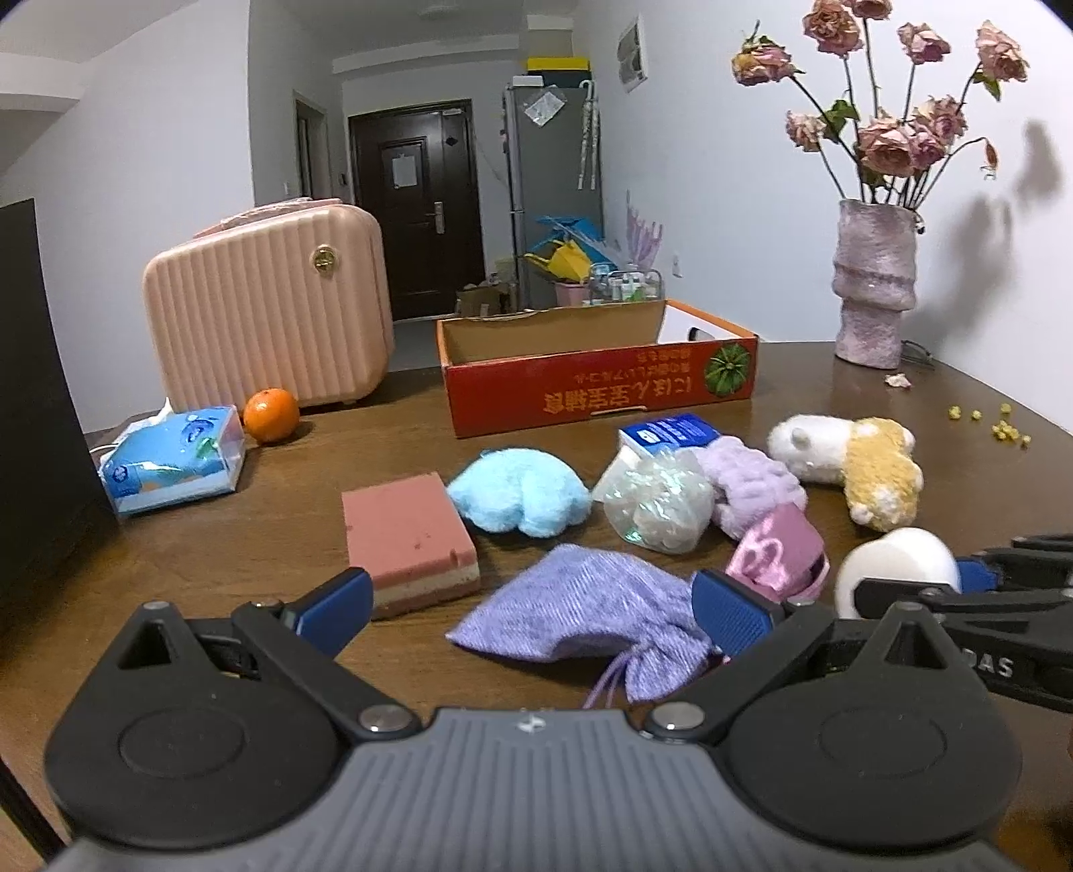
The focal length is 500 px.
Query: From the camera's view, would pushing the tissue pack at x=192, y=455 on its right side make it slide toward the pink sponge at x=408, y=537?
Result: no
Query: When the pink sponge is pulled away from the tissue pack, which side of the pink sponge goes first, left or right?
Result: right
